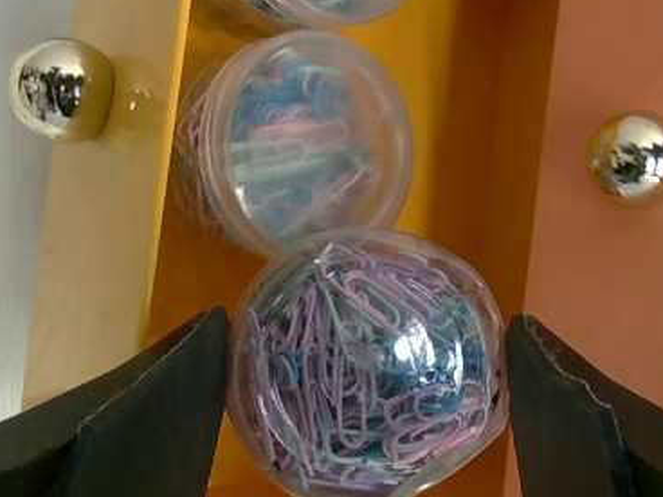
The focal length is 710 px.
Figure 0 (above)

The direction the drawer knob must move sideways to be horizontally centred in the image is right.
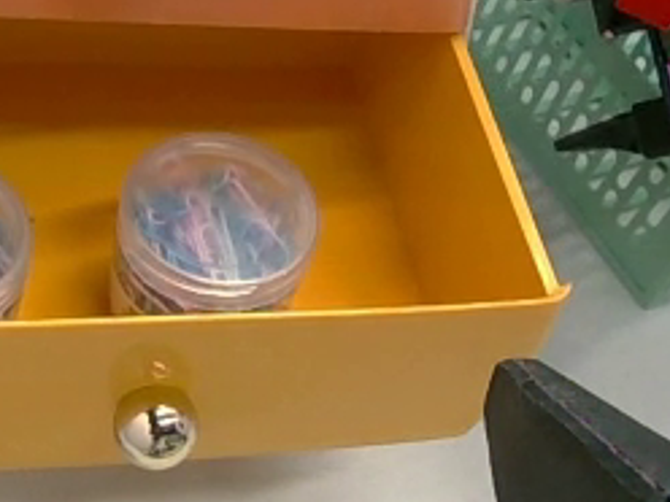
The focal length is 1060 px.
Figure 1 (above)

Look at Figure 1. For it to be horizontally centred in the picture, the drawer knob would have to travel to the right.
